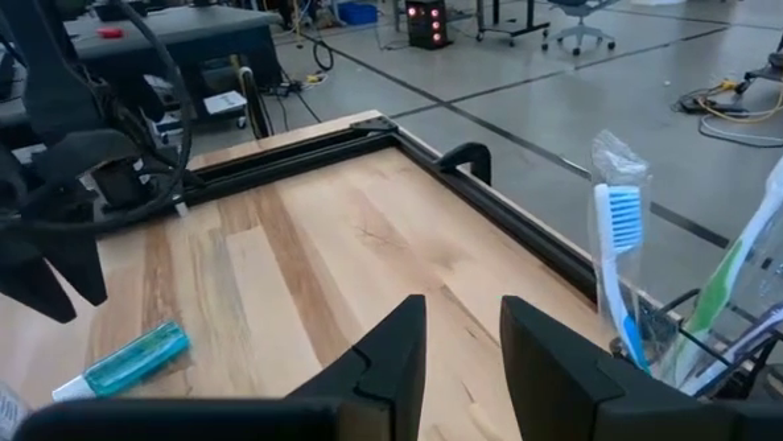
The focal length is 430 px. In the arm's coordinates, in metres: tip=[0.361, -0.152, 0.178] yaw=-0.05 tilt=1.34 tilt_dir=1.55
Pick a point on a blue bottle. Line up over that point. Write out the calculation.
Blue bottle: pixel (126, 362)
Where the gripper would land: below the picture
Gap right in the picture ≈ -0.263 m
Gap up in the picture ≈ 0.144 m
Picture right, in the arm's axes = (cos(yaw), sin(yaw)) = (cos(-0.05), sin(-0.05)) = (0.999, -0.050)
Picture up, in the arm's axes = (-sin(yaw), cos(yaw)) = (0.050, 0.999)
Move = gap right × picture right + gap up × picture up = -0.263 × (0.999, -0.050) + 0.144 × (0.050, 0.999) = (-0.256, 0.157) m
Target = tip + move = (0.361, -0.152) + (-0.256, 0.157) = (0.105, 0.005) m
Length of the move = √((-0.256)² + 0.157²) = 0.300 m
Lined up before moving (within 0.02 m)? 0.300 ≥ 0.02, so no
